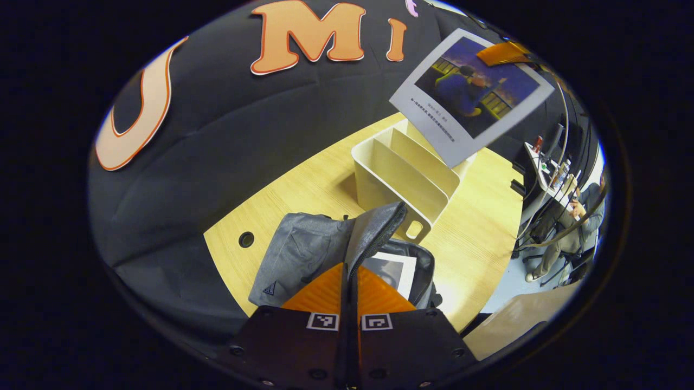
- distance camera to the point at (x=242, y=215): 48 centimeters.
- depth reading for the point at (x=225, y=255): 39 centimeters.
- depth separation the point at (x=271, y=117) to the point at (x=327, y=93): 7 centimeters.
